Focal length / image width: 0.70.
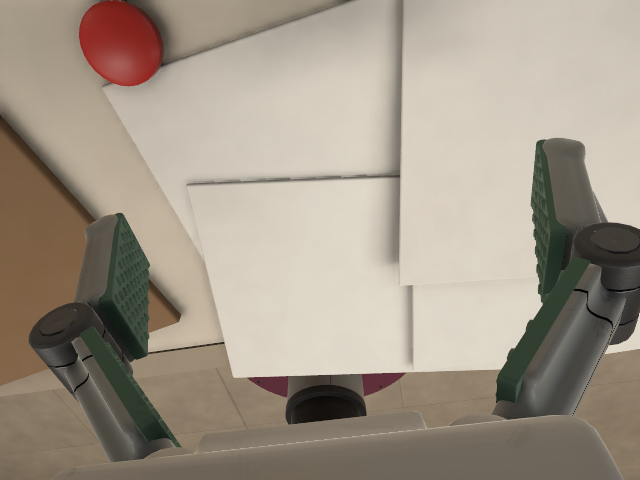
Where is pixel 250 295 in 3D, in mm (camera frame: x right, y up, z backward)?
(-46, -37, -297)

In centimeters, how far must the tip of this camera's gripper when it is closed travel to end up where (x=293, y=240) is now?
11.5

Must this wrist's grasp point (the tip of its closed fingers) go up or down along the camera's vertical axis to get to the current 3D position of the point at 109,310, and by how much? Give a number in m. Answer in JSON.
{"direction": "down", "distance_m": 0.030}

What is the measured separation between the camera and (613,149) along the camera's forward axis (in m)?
0.227

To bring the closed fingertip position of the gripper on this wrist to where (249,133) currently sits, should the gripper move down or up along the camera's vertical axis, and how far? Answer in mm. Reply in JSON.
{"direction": "up", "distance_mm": 44}

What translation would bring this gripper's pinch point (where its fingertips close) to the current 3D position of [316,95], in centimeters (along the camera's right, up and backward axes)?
(-0.4, 6.0, -6.5)

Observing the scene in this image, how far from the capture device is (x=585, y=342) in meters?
0.088

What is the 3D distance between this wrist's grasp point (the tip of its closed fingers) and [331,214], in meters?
0.103

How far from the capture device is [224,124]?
0.231 meters

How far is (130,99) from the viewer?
8.79 inches

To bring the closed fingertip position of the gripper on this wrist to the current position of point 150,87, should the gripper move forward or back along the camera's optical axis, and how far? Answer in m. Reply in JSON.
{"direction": "forward", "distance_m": 0.062}

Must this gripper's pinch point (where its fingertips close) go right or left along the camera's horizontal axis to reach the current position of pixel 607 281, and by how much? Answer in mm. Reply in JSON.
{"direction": "right", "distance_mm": 59}

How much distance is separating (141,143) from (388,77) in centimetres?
13.1

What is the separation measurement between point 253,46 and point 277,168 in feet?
0.207

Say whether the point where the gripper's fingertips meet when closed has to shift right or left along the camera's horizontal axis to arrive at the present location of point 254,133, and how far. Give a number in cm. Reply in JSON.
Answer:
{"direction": "left", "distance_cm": 3.6}

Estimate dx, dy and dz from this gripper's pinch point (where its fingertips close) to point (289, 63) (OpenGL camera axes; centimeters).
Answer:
(-1.6, 7.2, -5.6)

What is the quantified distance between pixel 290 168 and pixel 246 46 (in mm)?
65

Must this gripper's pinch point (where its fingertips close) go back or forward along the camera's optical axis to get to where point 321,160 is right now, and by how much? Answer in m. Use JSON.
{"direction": "forward", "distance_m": 0.086}

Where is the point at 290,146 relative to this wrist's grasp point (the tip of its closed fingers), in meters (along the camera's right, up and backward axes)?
(-0.018, 0.038, -0.081)

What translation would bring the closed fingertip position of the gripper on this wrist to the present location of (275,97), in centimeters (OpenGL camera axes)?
(-2.4, 5.9, -6.5)
